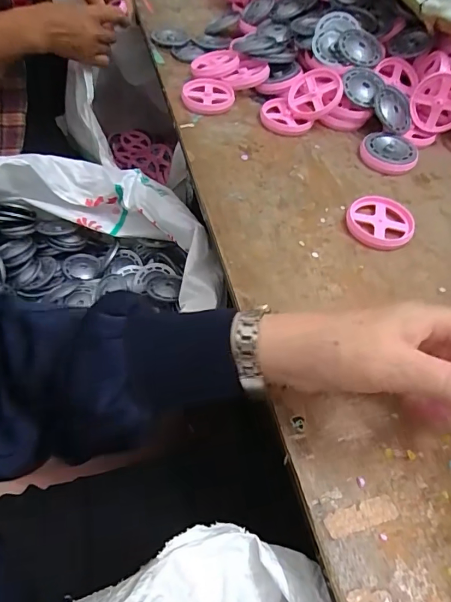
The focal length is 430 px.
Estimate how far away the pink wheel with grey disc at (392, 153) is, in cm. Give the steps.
Endpoints: (359, 153), (418, 153)
Physical size ≈ 6.9 cm
Apparent size = 418 − 359 = 59 px
Distance from the camera = focal length × physical size / apparent size = 430 × 6.9 / 59 = 50.3 cm
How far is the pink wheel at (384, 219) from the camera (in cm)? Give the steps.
Endpoints: (345, 222), (415, 222)
Physical size ≈ 6.9 cm
Apparent size = 415 − 345 = 70 px
Distance from the camera = focal length × physical size / apparent size = 430 × 6.9 / 70 = 42.4 cm
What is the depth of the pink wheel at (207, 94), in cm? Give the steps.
Endpoints: (180, 96), (235, 96)
Physical size ≈ 6.7 cm
Apparent size = 235 − 180 = 55 px
Distance from the camera = focal length × physical size / apparent size = 430 × 6.7 / 55 = 52.4 cm
